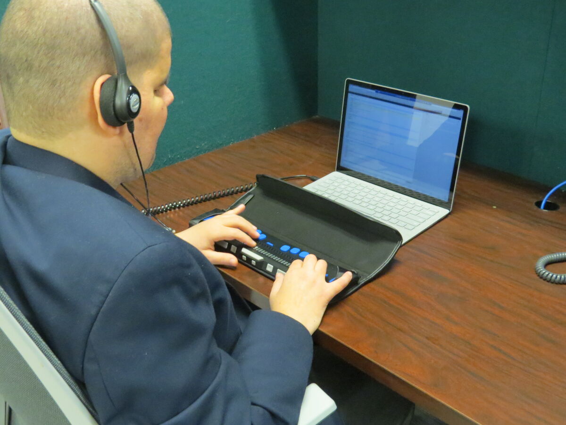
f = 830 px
Need depth of the black carrying case seen at (322, 229) from the camera.
~1.40 m
Which object, the coiled black cable seen at (213, 196) or the headphone ear cup seen at (109, 102), has more distance to the camera?
the coiled black cable
Tell me the distance from the camera to the laptop keyboard seen at (376, 201).
~1.53 m
What's the front-to-back distance from pixel (35, 216) to the silver laptop seen at (396, 156), relative to the camera?
~0.50 m
whether pixel (500, 284) is farther from the viewer than pixel (110, 57)
yes
What's the distance to pixel (103, 107) from the camera position?
~1.09 m
